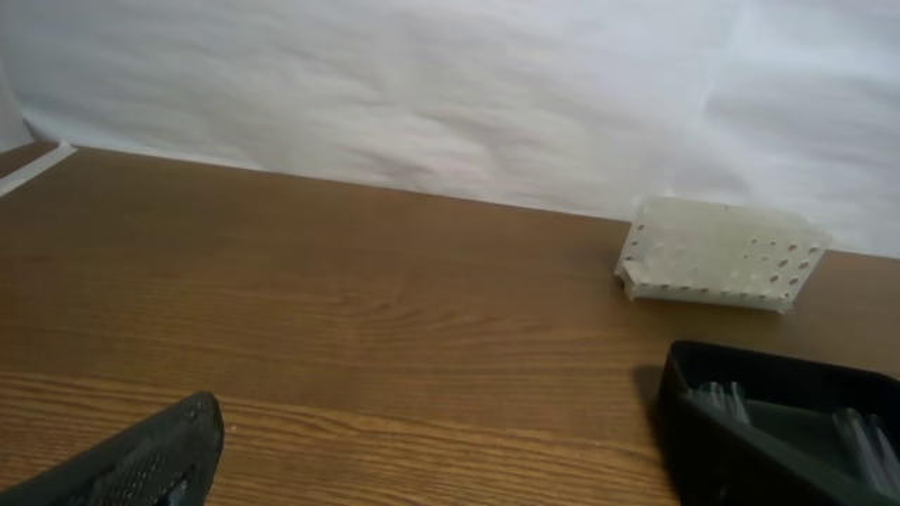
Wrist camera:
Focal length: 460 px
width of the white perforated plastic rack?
approx. 10.2 cm
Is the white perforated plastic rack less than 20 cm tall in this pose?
yes
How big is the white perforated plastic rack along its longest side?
approx. 18.6 cm
